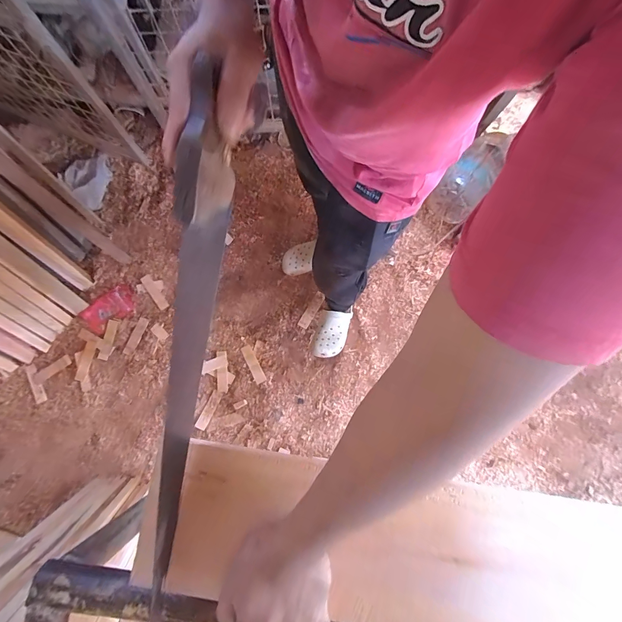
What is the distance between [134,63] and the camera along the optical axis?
998 mm

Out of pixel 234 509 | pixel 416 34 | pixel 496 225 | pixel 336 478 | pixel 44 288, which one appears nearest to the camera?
pixel 496 225

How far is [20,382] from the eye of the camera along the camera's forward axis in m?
1.197

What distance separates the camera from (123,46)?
939 millimetres

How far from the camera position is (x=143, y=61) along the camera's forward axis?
3.428ft

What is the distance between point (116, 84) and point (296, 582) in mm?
1574

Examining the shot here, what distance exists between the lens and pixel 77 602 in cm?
41.1

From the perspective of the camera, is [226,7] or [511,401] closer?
[511,401]

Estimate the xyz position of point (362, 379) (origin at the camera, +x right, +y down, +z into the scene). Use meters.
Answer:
(0.188, 0.251, 1.220)

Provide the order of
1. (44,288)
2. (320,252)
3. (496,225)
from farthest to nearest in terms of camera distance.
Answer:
(44,288) > (320,252) > (496,225)

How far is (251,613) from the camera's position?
311mm

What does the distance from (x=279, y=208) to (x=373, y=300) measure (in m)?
0.518

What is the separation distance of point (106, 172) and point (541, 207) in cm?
152.6

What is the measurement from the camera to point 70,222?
119.5 cm

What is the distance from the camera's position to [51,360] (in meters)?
1.202

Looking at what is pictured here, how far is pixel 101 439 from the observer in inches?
46.03

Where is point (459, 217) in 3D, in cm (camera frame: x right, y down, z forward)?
(51.8, -32.4, 115.9)

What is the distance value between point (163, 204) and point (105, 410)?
78.8 cm

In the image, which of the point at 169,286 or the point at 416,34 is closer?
the point at 416,34

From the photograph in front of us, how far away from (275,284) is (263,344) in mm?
231

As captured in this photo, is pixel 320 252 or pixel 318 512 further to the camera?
pixel 320 252

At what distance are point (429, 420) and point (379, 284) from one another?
1080 millimetres

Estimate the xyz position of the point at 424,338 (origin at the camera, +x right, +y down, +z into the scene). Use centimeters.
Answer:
(8.3, 2.0, 24.3)
